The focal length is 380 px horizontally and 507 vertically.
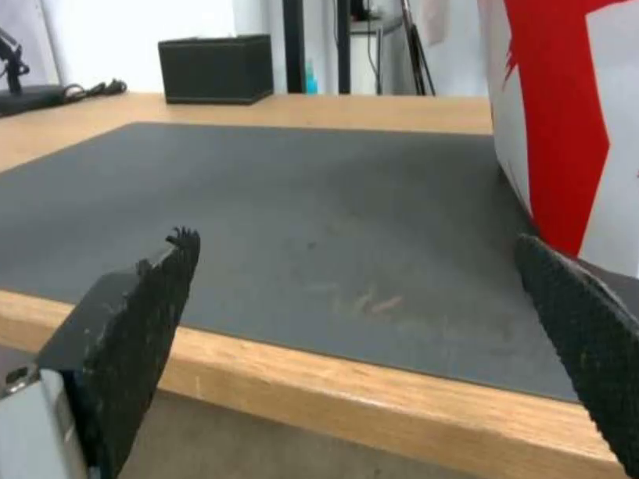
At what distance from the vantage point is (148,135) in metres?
0.619

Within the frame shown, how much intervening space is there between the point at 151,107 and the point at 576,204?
816 millimetres

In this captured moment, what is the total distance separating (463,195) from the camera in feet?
1.244

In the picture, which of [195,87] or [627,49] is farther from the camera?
[195,87]

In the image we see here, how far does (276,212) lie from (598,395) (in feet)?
1.009

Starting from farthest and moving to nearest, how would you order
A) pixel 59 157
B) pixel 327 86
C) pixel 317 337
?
pixel 327 86 > pixel 59 157 > pixel 317 337

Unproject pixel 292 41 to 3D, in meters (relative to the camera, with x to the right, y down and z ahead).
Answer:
(-0.068, -0.382, 0.969)

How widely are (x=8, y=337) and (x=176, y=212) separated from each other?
15.3 cm

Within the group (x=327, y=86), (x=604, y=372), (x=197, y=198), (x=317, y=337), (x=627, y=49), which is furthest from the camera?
(x=327, y=86)

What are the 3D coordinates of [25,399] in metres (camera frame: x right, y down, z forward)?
(-0.052, 0.021, 0.068)

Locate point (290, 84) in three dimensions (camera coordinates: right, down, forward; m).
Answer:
(-0.077, -0.312, 1.010)

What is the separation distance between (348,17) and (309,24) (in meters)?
0.185

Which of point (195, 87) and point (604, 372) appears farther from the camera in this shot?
point (195, 87)

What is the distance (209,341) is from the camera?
0.246m

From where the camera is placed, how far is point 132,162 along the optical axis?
517 millimetres

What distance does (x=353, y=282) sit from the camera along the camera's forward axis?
0.280 meters

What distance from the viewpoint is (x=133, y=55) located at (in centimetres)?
96.5

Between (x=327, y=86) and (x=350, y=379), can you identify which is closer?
(x=350, y=379)

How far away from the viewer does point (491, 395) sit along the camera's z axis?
0.206 metres

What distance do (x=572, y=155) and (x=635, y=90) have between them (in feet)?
0.139

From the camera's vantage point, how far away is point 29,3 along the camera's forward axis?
96.1 cm

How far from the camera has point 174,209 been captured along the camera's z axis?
392 millimetres

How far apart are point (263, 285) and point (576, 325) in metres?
0.218
